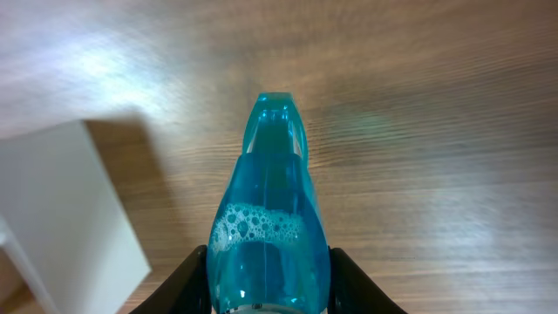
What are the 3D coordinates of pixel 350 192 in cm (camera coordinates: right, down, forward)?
(6.7, 3.2, 25.4)

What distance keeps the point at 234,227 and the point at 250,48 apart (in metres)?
0.188

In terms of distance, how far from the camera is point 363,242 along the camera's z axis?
0.268m

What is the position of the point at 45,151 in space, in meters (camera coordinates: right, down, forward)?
(-0.196, -0.004, 0.238)

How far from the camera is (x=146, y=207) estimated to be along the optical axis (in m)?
0.301

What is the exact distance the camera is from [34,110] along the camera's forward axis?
28.6 centimetres

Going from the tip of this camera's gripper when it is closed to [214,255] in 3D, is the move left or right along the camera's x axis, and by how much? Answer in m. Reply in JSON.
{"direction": "left", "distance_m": 0.017}

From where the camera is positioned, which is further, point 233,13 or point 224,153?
point 224,153

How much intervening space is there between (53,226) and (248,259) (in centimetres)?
24.2

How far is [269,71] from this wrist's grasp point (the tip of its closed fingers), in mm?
173

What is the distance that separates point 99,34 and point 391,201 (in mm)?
298

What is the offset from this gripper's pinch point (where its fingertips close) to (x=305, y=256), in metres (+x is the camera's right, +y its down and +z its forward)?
(0.008, -0.009, -0.021)

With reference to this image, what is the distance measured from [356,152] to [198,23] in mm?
169

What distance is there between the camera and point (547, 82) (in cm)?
20.1

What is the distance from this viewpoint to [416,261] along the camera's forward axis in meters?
0.265

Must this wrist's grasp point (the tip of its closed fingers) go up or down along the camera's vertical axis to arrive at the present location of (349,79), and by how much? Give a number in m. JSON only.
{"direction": "up", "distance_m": 0.096}

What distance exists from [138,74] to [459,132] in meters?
0.276

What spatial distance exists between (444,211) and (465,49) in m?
0.133

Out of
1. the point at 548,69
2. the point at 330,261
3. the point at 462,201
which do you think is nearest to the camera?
the point at 330,261

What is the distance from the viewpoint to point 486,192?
0.764 feet

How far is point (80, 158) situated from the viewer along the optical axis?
0.270 metres

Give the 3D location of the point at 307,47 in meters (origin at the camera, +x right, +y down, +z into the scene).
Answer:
(0.025, -0.086, 0.222)

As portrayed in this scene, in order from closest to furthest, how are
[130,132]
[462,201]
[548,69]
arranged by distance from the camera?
[548,69]
[462,201]
[130,132]

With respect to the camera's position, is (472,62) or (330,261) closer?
(330,261)

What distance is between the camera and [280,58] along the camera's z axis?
228mm

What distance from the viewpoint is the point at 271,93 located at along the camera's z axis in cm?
23.8
